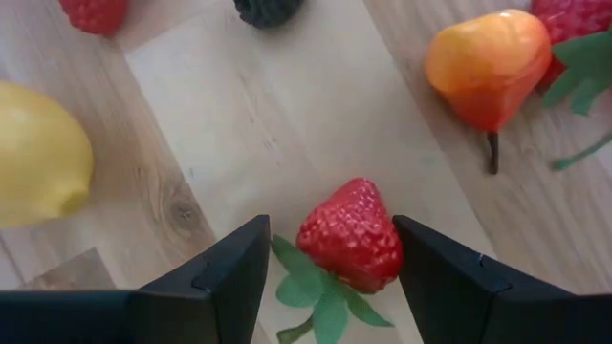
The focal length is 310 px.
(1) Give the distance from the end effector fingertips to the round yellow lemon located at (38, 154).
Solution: Around 93 mm
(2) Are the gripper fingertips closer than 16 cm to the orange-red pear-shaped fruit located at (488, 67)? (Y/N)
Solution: Y
